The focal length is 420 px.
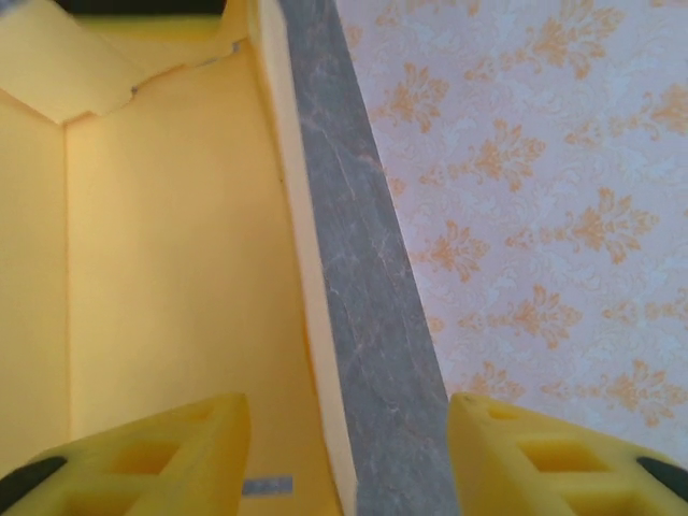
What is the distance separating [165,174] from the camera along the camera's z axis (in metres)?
0.15

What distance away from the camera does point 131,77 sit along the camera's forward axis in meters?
0.15

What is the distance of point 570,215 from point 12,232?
1.139ft

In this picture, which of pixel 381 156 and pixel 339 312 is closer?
pixel 339 312

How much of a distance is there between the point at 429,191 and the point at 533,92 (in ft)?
0.38

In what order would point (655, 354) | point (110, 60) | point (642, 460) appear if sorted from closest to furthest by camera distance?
point (642, 460) → point (110, 60) → point (655, 354)

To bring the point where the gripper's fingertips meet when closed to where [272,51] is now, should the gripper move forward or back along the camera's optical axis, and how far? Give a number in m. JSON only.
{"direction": "forward", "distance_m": 0.024}

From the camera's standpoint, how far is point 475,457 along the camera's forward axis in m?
0.08

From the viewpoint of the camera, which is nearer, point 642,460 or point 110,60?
point 642,460

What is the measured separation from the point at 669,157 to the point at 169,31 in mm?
322

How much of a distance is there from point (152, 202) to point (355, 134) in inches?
8.92

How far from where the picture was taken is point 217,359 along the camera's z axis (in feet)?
0.44

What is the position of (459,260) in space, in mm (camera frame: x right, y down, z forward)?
(103, 6, 391)

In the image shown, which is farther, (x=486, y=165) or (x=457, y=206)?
(x=457, y=206)

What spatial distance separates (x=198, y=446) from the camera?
0.221 feet

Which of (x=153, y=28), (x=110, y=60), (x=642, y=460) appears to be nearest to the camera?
(x=642, y=460)

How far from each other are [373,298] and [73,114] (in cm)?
23.3

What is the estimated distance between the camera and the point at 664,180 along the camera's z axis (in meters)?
0.29

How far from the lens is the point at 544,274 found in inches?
14.01

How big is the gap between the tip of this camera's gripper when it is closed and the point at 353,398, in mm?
212

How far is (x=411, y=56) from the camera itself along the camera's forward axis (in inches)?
14.09

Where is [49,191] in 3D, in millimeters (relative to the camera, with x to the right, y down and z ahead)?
(-109, -23, 153)

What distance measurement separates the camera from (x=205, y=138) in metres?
0.15

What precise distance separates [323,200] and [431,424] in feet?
0.74

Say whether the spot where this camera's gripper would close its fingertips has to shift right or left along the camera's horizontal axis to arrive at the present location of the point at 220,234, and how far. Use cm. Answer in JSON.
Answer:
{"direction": "left", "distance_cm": 4.3}

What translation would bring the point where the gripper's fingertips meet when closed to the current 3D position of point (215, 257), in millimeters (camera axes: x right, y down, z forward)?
(-44, -34, 46)

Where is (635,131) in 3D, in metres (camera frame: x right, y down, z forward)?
(0.202, -0.086, 0.293)
